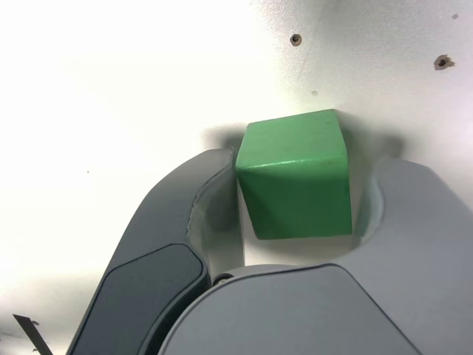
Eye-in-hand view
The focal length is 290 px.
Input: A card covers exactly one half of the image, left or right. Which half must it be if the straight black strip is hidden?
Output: left
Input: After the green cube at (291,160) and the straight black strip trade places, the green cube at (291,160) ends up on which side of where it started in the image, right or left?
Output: left
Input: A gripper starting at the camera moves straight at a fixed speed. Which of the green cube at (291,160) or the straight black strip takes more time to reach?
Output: the straight black strip
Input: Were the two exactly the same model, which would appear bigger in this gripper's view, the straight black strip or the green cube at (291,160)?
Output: the green cube
